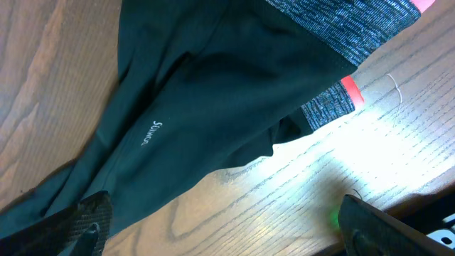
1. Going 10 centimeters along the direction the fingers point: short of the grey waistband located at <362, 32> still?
no
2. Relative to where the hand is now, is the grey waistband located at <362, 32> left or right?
I'd say right.
